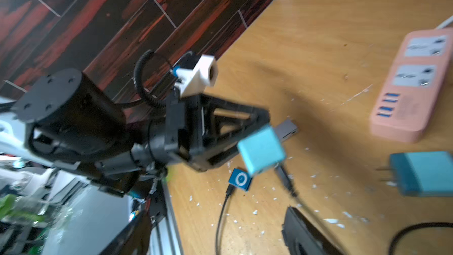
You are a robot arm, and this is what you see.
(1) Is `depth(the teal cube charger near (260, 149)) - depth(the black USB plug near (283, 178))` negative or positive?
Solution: negative
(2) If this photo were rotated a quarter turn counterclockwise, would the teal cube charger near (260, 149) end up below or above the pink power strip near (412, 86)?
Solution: below
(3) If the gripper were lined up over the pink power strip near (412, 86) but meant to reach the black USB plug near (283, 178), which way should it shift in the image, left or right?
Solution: left
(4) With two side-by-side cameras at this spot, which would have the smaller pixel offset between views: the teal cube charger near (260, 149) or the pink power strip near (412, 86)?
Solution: the pink power strip
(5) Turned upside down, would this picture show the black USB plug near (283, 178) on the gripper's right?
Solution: no
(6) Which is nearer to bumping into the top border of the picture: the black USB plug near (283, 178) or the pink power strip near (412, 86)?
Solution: the pink power strip
